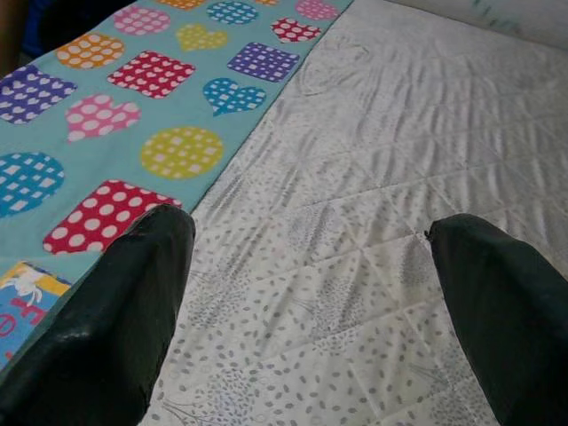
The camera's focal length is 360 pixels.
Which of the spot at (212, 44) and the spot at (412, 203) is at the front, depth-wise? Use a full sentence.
In this photo, of the spot at (212, 44) and the spot at (412, 203), the one closer to the camera is the spot at (412, 203).
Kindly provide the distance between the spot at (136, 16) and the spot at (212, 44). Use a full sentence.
The distance from the spot at (136, 16) to the spot at (212, 44) is 8.2 inches.
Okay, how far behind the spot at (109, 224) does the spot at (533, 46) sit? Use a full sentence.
The additional distance from the camera to the spot at (533, 46), beyond the spot at (109, 224), is 22.6 inches.
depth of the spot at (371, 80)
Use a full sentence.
In this image, the depth of the spot at (371, 80) is roughly 32.2 inches.
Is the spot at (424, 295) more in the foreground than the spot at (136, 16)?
Yep.
